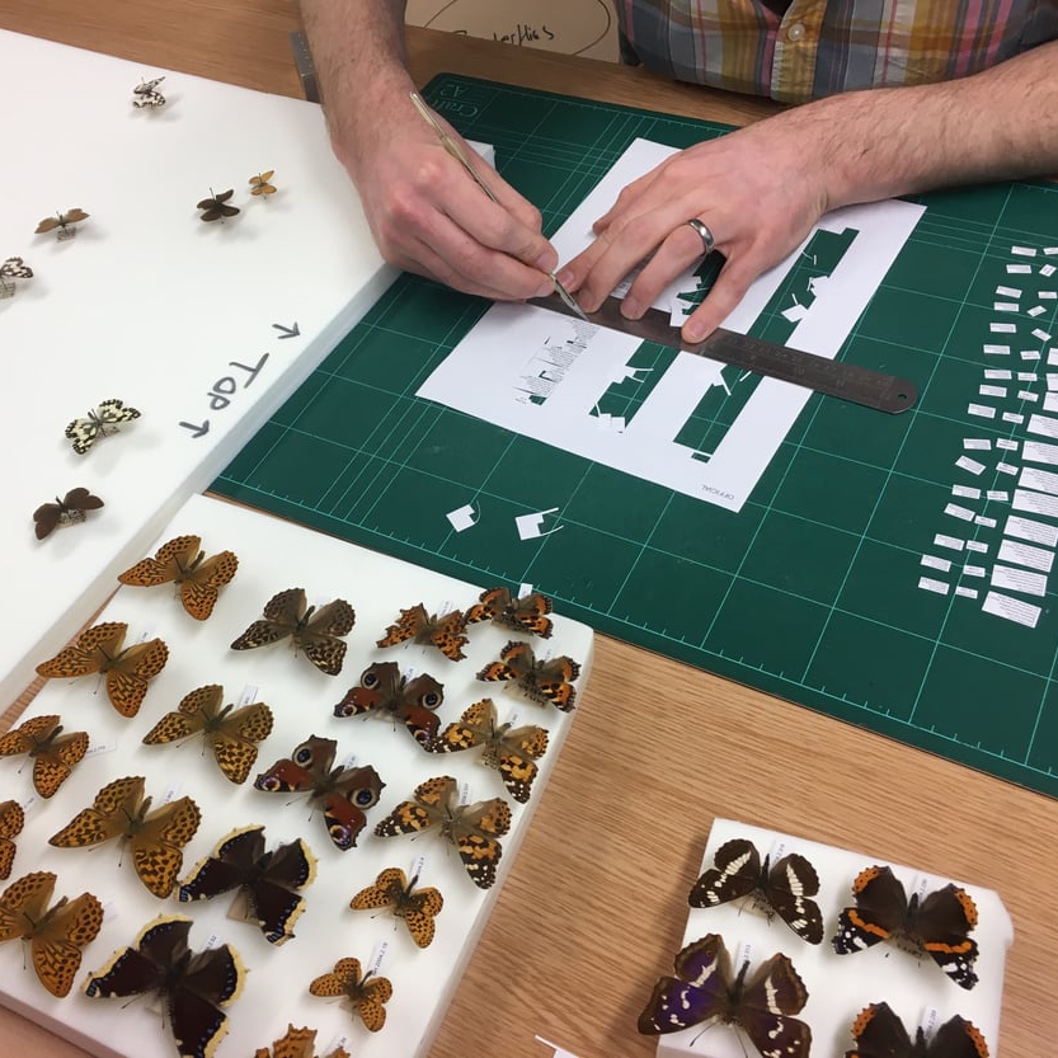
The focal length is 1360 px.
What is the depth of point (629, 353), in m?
0.866
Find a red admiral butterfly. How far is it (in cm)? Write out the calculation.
Location: (912, 921)
Edge pixels: (849, 907), (977, 944)
Span in pixels = √((977 − 849)² + (944 − 907)²) = 133 px
Physical span ≈ 5.9 cm
Distance from the camera = focal length × physical span / span in pixels = 1360 × 5.9 / 133 = 60.3 cm
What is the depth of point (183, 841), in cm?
66.3
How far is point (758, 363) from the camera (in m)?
0.843
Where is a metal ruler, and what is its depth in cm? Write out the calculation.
Location: (757, 356)
Edge pixels: (529, 300), (915, 398)
Span in pixels = √((915 − 529)² + (398 − 300)²) = 398 px
Physical span ≈ 24.6 cm
Distance from the camera = focal length × physical span / span in pixels = 1360 × 24.6 / 398 = 84.1 cm
